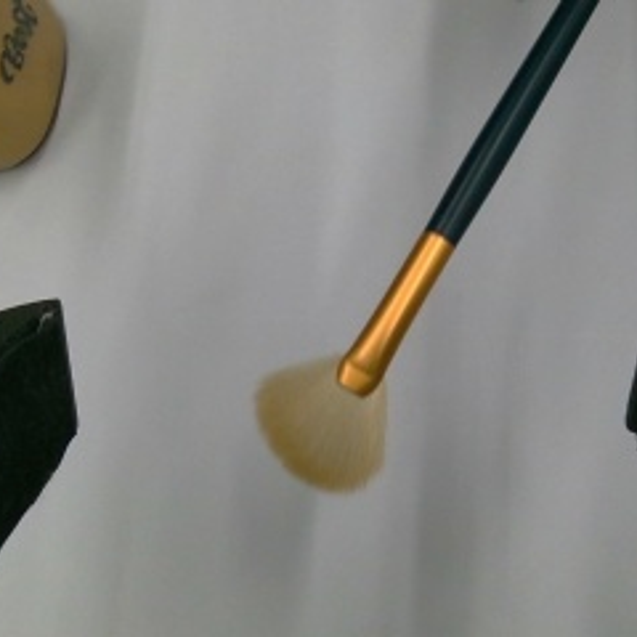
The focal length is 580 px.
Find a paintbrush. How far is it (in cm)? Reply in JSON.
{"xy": [319, 399], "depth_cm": 11.7}
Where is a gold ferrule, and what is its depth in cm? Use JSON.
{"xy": [362, 364], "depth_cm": 11.5}
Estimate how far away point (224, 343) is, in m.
0.201
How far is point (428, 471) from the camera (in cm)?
18.0
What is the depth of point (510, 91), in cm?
9.8
